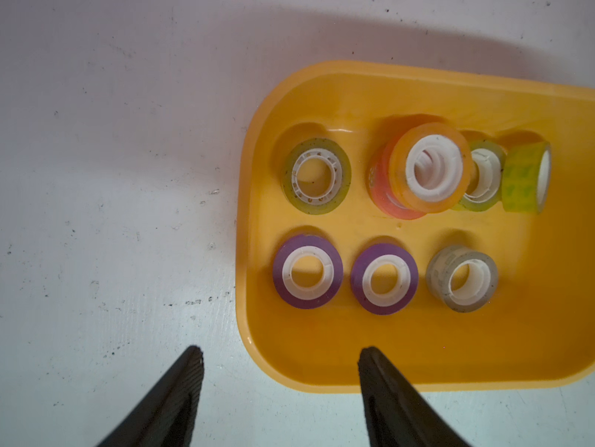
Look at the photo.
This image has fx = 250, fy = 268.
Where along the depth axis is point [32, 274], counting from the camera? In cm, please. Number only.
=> 16.7
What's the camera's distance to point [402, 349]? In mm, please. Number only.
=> 182
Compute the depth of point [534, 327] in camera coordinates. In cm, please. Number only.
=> 20.4
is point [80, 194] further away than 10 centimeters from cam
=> Yes.
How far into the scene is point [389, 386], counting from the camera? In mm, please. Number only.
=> 75
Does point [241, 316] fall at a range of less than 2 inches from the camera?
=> No.
